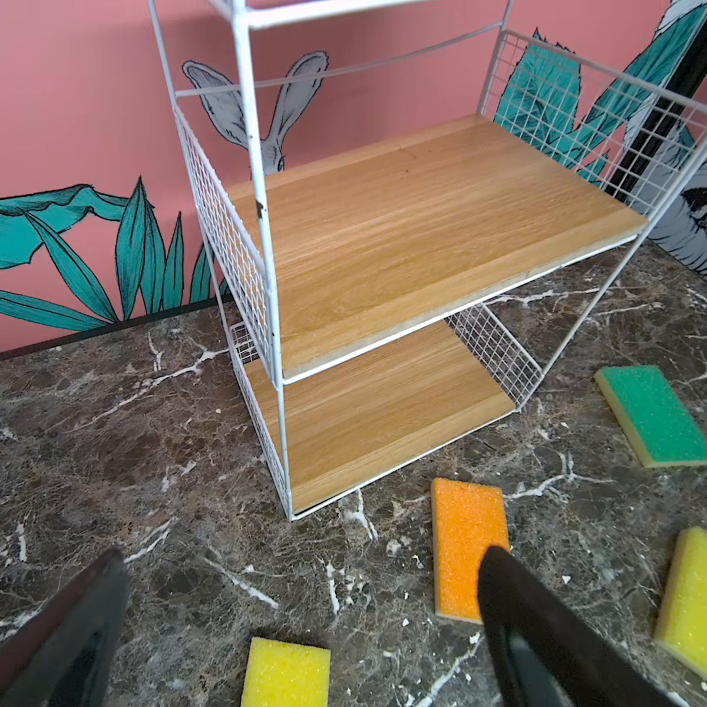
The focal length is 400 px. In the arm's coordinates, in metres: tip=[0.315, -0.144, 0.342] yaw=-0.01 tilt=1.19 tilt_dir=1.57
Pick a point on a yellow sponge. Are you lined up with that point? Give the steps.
Yellow sponge: at (288, 671)
Going straight down, the gripper lands at: (302, 673)
Offset right in the picture ≈ -0.011 m
Offset up in the picture ≈ 0.002 m
Picture right, in the arm's axes = (cos(yaw), sin(yaw)) = (cos(-0.01), sin(-0.01)) = (1.000, -0.010)
Picture up, in the arm's axes = (-sin(yaw), cos(yaw)) = (0.010, 1.000)
Move = offset right × picture right + offset up × picture up = -0.011 × (1.000, -0.010) + 0.002 × (0.010, 1.000) = (-0.011, 0.002) m
Goal = tip + move = (0.315, -0.144) + (-0.011, 0.002) = (0.304, -0.142) m
Distance to move = √((-0.011)² + 0.002²) = 0.011 m
Lined up (within 0.02 m)? 0.011 < 0.02, so yes
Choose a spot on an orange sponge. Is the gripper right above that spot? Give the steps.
Orange sponge: at (469, 519)
Going straight down, the gripper lands at: (302, 673)
Offset right in the picture ≈ 0.169 m
Offset up in the picture ≈ 0.112 m
Picture right, in the arm's axes = (cos(yaw), sin(yaw)) = (cos(-0.01), sin(-0.01)) = (1.000, -0.010)
Picture up, in the arm's axes = (-sin(yaw), cos(yaw)) = (0.010, 1.000)
Move = offset right × picture right + offset up × picture up = 0.169 × (1.000, -0.010) + 0.112 × (0.010, 1.000) = (0.170, 0.110) m
Goal = tip + move = (0.315, -0.144) + (0.170, 0.110) = (0.485, -0.034) m
Distance to move = √(0.170² + 0.110²) = 0.202 m
Lined up (within 0.02 m)? 0.202 ≥ 0.02, so no
